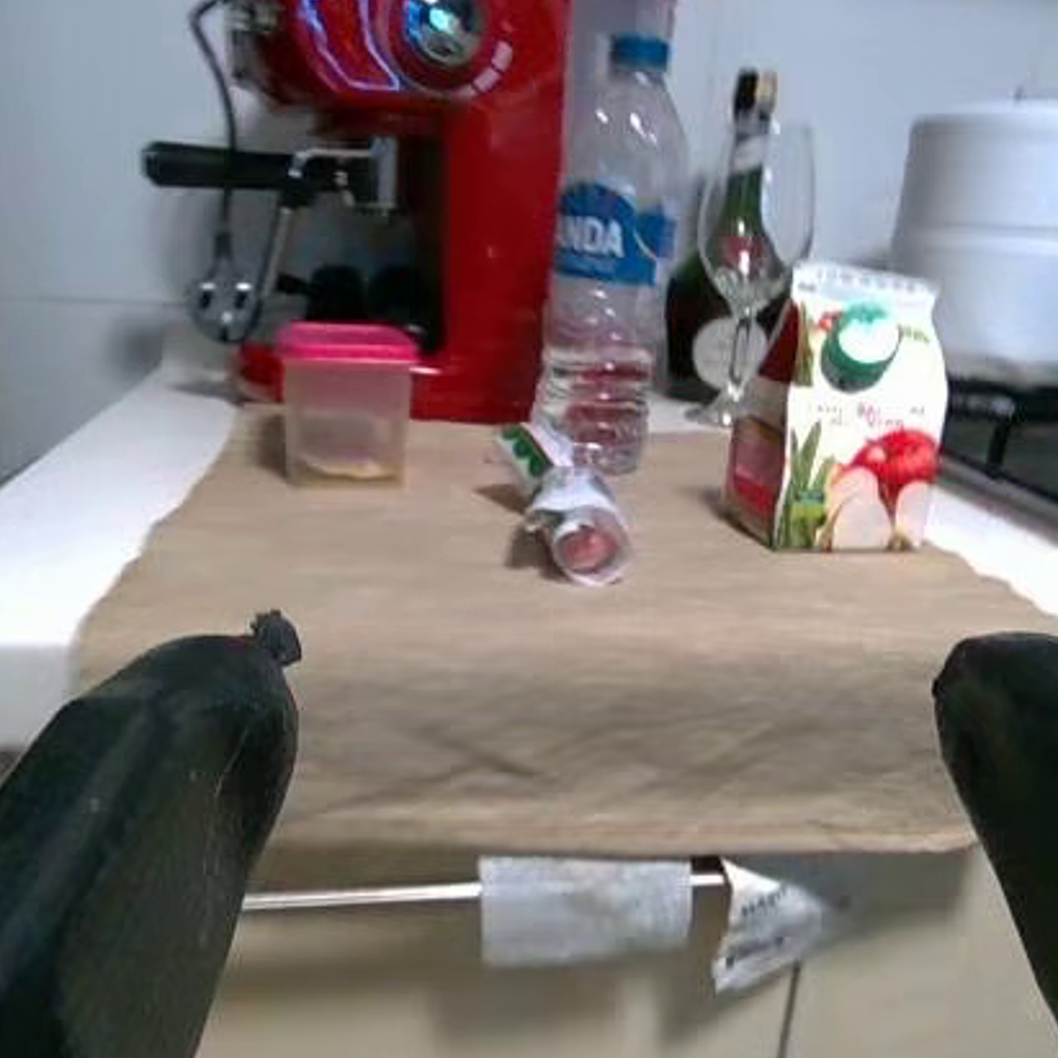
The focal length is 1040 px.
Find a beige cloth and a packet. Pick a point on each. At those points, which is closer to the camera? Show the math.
Beige cloth: pixel (729, 701), depth ≈ 32.9 cm
Packet: pixel (832, 456), depth ≈ 41.2 cm
Compare the depths: 32.9 < 41.2
Closer to the camera: beige cloth
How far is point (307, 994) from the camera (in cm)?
36.8
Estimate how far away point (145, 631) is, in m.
0.307
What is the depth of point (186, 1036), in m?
0.078
